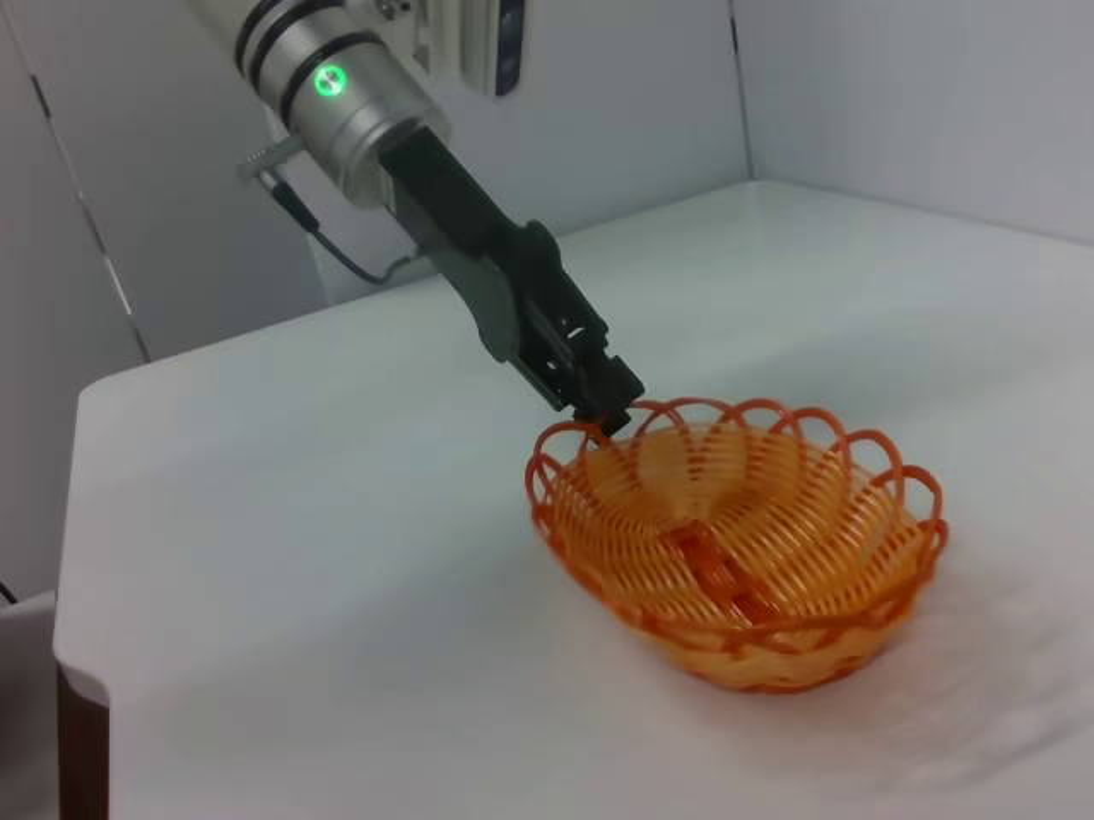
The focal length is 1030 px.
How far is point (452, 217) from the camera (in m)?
0.39
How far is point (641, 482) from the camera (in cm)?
42.8
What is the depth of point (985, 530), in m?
0.38
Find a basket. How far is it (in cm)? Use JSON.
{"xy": [804, 634], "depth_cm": 30.2}
